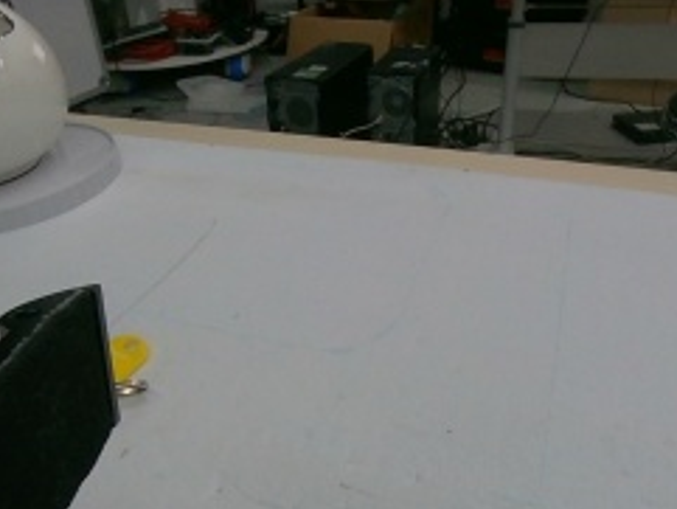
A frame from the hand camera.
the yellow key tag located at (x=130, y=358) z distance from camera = 26.6 cm
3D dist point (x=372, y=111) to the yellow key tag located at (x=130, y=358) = 163.8 cm
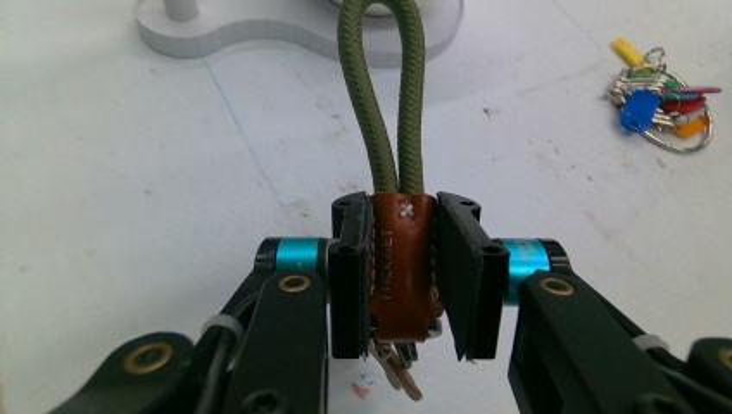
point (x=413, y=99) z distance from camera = 9.8 cm
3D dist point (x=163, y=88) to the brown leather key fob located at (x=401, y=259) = 21.5 cm
